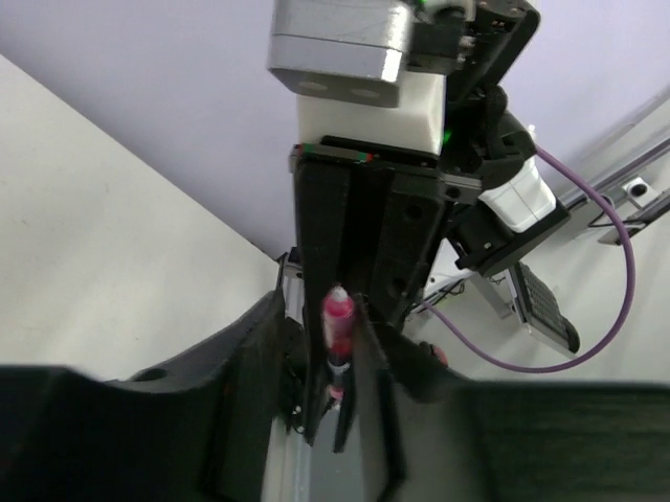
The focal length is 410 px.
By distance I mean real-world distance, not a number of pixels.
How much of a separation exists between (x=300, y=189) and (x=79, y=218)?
0.508 metres

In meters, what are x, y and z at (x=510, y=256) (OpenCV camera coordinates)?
(0.209, 0.004, 0.483)

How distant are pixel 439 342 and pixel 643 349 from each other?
68.4 centimetres

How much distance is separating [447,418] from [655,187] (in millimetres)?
1165

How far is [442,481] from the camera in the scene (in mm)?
47

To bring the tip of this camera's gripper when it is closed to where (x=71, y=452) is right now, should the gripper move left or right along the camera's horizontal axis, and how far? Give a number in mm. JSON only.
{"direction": "left", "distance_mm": 20}

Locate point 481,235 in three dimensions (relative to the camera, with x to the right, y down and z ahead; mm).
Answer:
(178, -22, 494)

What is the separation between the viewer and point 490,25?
0.599 ft

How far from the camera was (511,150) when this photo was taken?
0.266 m

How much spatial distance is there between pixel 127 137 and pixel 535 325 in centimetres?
83.3

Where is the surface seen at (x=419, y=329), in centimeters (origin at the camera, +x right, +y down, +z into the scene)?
(24.0, 21.4, 115.0)

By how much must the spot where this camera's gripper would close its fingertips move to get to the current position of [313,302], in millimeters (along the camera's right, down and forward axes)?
(-3, 4, 28)

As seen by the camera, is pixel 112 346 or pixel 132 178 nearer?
pixel 112 346

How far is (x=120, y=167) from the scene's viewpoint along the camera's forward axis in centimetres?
67.1

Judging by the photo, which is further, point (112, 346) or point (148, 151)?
point (148, 151)

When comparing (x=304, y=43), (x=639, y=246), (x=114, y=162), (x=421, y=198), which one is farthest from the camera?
(x=639, y=246)

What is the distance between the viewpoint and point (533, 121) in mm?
783

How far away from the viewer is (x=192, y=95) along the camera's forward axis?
2.322ft

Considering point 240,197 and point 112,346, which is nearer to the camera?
point 112,346

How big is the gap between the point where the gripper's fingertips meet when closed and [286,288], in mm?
681

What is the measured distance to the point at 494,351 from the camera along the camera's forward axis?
125.8cm

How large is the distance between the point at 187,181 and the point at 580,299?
42.56 inches

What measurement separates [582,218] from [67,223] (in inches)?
34.62

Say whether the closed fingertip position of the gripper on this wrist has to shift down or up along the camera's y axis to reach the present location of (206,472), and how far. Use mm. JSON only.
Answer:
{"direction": "down", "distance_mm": 20}

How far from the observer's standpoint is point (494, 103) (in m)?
0.241

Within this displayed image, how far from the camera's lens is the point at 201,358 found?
85 mm

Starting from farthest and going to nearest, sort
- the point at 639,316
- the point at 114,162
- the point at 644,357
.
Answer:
the point at 644,357, the point at 639,316, the point at 114,162
